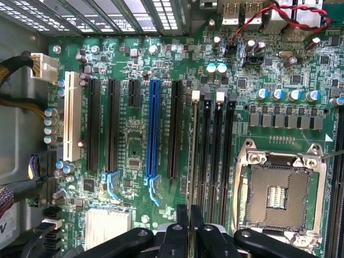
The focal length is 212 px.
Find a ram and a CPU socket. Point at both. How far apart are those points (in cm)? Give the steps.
Ram: at (191, 161), depth ≈ 19.5 cm
CPU socket: at (281, 188), depth ≈ 19.0 cm
Gap in the image plane ≈ 8.5 cm
Depth gap = 19.5 − 19.0 = 0.5 cm
Total distance = √(gap in the image plane² + depth gap²) = √(8.5² + 0.5²) = 8.5 cm
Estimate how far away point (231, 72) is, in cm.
19.1
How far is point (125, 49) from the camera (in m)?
0.204
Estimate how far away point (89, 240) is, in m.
0.210
